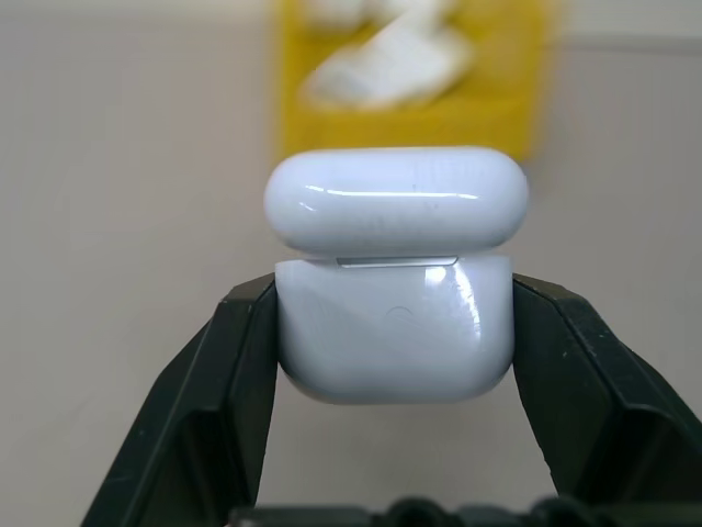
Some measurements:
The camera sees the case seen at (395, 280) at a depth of 8.6 cm.
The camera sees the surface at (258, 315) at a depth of 7.8 cm.
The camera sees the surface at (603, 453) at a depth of 6.3 cm.
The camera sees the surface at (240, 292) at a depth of 8.5 cm.
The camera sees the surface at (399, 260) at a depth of 8.6 cm.
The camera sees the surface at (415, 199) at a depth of 8.0 cm.
